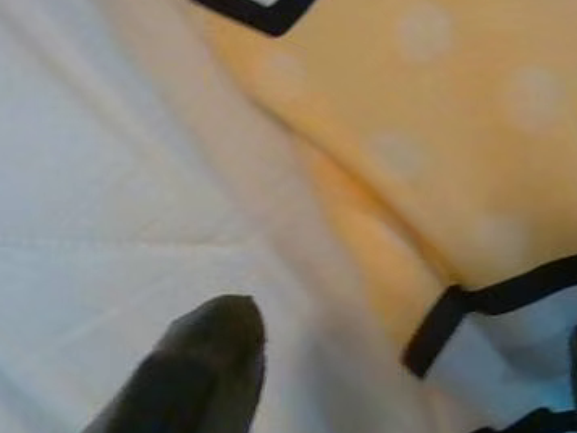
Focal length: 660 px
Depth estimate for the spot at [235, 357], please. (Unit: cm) About 8.6 centimeters
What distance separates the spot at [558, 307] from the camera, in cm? About 11.8 centimeters
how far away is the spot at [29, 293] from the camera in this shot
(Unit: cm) About 14.8 centimeters
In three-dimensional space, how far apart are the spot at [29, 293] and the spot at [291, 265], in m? About 0.057 meters
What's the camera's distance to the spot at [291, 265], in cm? About 13.9 centimeters
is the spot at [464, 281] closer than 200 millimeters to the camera Yes
